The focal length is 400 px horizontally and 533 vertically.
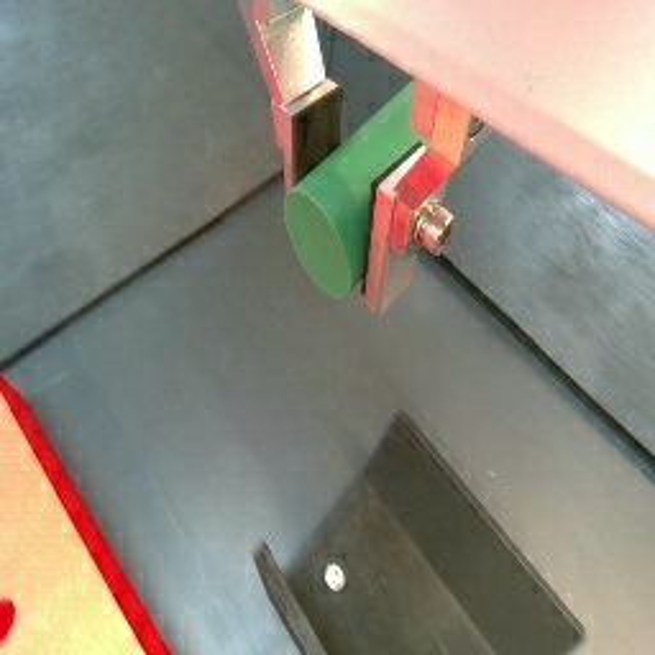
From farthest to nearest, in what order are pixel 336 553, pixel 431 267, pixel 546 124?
pixel 431 267 > pixel 336 553 > pixel 546 124

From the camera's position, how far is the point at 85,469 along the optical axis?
0.254 metres

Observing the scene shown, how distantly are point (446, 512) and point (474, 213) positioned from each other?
18.2 cm

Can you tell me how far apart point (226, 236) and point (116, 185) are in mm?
88

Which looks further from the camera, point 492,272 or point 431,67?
point 492,272

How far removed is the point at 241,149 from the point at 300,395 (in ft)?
0.580

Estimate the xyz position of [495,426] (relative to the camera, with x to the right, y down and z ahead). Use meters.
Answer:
(0.121, 0.050, 0.276)

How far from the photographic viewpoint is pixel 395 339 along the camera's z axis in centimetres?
30.4

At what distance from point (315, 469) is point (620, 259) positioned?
0.759 ft

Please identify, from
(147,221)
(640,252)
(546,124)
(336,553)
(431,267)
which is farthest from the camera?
(431,267)

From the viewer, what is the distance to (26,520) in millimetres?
192

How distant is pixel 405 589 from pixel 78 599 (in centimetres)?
16.4

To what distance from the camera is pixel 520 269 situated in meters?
0.300

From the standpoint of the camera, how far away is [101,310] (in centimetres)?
30.8

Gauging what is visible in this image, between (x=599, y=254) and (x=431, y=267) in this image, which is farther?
(x=431, y=267)

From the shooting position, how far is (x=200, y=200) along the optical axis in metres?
0.337

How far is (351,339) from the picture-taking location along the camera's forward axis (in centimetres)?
30.3

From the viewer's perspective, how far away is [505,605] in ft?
0.681

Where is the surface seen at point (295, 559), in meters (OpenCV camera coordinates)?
(-0.014, 0.100, 0.234)

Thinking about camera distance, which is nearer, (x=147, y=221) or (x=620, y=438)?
(x=620, y=438)

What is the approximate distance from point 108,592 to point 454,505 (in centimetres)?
17.5

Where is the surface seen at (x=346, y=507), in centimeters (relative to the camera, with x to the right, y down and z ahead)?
(1.6, 8.1, 24.2)

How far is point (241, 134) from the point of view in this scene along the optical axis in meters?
0.349
